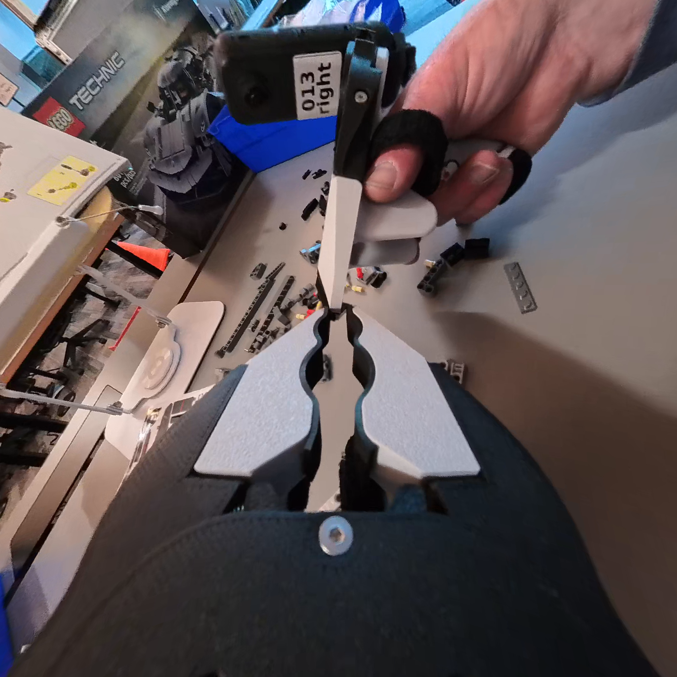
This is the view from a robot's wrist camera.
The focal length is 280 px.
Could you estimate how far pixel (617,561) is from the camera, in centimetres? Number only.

11.9

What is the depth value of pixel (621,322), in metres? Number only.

0.154

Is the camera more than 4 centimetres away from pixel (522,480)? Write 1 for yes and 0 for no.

1

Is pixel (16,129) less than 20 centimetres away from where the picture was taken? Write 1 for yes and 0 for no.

0

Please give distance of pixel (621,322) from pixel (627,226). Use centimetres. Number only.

6.6

